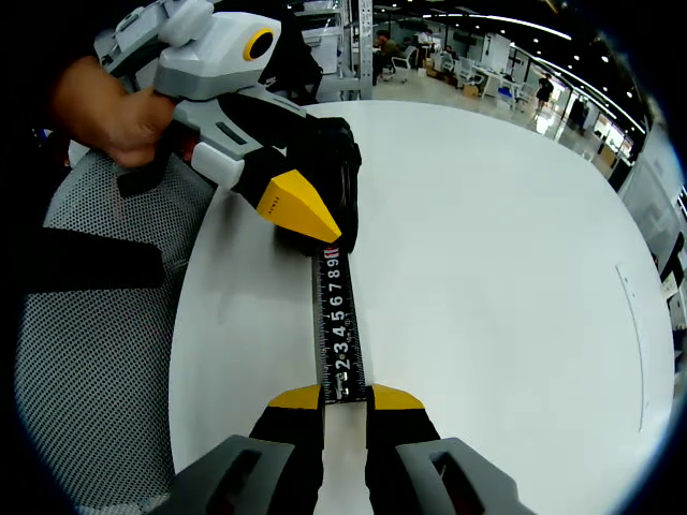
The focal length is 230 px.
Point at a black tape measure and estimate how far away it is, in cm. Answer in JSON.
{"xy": [341, 374], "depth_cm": 11.0}
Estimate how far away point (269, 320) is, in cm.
14.9
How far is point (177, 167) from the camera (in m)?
0.200
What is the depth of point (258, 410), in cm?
11.8
